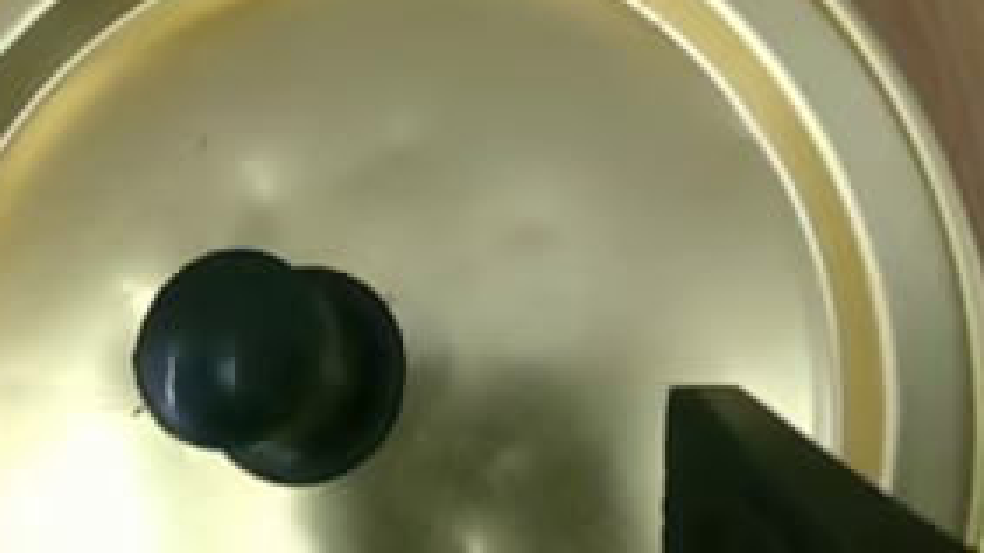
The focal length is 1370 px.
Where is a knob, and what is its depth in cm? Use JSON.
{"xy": [274, 358], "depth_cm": 15.4}
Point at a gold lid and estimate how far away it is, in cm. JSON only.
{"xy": [474, 173], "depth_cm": 18.5}
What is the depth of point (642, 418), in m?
0.17
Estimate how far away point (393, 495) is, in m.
0.17
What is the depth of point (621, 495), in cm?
16.6
